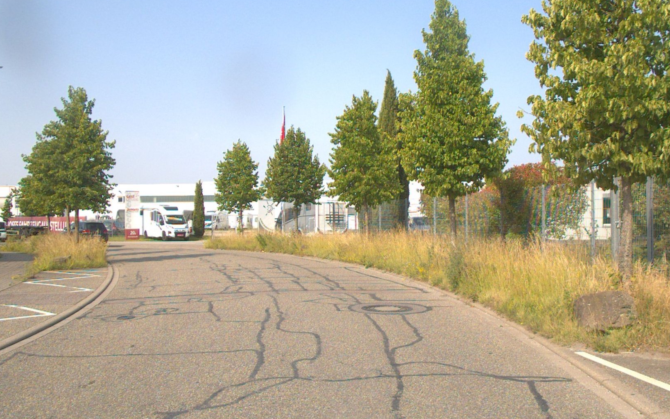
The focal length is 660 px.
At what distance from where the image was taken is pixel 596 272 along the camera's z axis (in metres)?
9.20

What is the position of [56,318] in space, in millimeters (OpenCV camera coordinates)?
(-4324, 1607, 10476)

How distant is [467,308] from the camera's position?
10.9 meters

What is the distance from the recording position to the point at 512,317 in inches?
372

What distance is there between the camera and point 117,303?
495 inches

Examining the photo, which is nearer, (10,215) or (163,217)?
(163,217)

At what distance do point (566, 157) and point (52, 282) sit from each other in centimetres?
1218

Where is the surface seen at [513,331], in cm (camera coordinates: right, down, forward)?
(235, 154, 861)

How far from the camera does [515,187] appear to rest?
61.9ft

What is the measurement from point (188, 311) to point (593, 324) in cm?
634

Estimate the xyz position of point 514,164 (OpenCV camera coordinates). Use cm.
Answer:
(527, -126, 1917)

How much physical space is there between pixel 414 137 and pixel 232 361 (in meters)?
9.61

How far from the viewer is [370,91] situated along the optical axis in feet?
79.6

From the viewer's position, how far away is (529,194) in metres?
18.5

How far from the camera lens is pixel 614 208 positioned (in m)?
14.1

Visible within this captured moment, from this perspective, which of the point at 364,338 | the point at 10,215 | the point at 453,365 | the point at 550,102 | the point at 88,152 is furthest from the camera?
the point at 10,215

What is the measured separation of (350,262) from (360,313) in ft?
38.1

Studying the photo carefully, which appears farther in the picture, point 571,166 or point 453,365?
point 571,166

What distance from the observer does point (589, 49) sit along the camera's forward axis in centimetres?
885

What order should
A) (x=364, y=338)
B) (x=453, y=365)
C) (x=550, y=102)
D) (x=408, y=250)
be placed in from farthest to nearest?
(x=408, y=250) → (x=550, y=102) → (x=364, y=338) → (x=453, y=365)

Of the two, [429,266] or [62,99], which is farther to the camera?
[62,99]

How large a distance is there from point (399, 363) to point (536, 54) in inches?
180

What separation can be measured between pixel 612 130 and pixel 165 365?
6.15m
